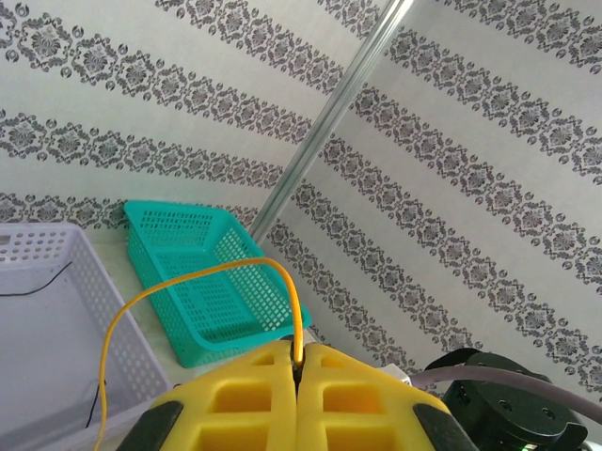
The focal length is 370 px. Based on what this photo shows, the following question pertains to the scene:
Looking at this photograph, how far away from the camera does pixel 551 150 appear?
63.1 centimetres

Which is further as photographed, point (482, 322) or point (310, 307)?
point (310, 307)

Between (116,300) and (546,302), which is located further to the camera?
(546,302)

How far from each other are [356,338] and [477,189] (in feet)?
1.39

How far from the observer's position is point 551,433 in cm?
19.3

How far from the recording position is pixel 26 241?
0.56m

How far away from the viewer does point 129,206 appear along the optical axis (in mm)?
686

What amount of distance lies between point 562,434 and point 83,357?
55.1 cm

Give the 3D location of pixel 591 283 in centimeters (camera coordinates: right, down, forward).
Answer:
(48.8, 9.0, 60.2)

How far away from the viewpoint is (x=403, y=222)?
79.4cm

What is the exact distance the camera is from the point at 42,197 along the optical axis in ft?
1.92

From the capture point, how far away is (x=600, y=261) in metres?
0.59

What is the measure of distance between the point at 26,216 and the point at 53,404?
305 mm

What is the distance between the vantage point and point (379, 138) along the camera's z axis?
822 mm

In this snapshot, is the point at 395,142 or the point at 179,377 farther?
the point at 395,142

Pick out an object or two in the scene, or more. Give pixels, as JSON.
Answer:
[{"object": "yellow cable", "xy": [189, 276]}]

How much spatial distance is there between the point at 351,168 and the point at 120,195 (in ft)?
1.63

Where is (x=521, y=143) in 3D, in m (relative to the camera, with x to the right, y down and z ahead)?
(0.407, -0.153, 0.658)
